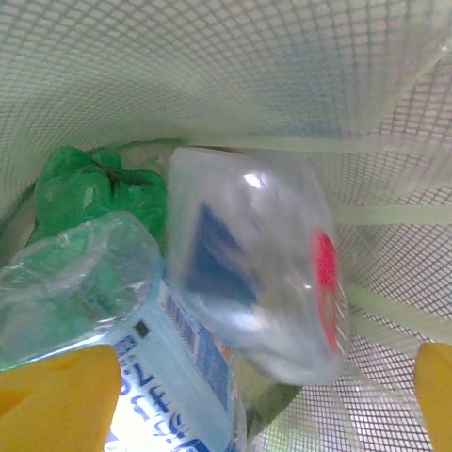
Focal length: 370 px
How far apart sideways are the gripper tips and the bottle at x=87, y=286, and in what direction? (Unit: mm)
I'd say 58 millimeters to the left.
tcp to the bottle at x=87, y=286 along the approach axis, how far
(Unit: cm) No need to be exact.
Approx. 3 centimeters.
